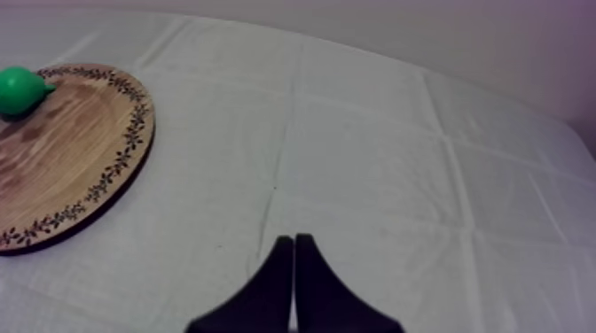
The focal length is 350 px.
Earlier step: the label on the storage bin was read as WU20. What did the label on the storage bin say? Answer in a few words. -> WU20
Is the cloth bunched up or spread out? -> The cloth is spread out, with crease lines across it.
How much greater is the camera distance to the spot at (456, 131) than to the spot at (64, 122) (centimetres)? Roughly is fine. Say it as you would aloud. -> sixteen centimetres
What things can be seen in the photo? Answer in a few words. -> Wooden board, green object, pale cloth, gripper
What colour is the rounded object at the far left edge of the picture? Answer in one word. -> Green
